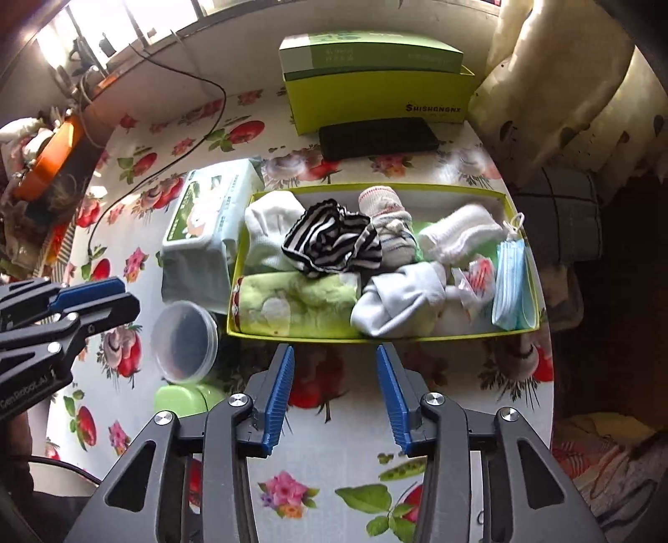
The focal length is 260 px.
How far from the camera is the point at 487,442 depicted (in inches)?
2.38

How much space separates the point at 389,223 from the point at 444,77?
26.1 cm

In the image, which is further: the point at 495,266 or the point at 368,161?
the point at 368,161

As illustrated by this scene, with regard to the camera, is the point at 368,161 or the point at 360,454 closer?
the point at 360,454

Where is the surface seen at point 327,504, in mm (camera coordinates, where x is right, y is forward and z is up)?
(-6, 172, -204)

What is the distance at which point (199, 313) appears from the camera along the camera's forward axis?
0.188 m

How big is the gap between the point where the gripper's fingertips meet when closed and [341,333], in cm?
7.4

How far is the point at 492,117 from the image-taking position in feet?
0.941

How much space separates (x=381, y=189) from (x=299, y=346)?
167 mm

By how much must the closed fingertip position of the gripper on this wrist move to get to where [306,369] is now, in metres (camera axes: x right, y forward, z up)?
(-0.026, 0.093, -0.041)

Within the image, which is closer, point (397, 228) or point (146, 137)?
point (397, 228)

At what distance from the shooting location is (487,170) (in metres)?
0.281

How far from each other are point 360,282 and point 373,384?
0.089m

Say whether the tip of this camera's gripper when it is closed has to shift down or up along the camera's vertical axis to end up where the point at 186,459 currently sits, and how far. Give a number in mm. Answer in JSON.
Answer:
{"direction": "down", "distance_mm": 22}

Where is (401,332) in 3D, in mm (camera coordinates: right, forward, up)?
(50, 181, -35)

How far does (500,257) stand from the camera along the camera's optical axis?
0.202 m

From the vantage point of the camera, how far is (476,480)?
0.162 meters

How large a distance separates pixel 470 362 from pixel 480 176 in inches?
9.38

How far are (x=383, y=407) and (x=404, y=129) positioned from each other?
0.349m

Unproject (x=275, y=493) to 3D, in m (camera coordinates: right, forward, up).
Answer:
(-0.056, 0.180, -0.200)

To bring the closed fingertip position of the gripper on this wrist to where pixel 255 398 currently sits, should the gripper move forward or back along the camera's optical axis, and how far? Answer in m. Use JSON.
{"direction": "back", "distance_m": 0.050}

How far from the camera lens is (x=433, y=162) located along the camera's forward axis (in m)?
0.294

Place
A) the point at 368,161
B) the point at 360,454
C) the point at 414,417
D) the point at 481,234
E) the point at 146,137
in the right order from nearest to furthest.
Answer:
the point at 414,417 < the point at 360,454 < the point at 481,234 < the point at 368,161 < the point at 146,137

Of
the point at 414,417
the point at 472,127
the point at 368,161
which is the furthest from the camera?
the point at 472,127

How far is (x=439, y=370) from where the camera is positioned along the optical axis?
0.208 metres

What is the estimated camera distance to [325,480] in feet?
0.598

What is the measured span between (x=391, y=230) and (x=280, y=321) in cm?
12.1
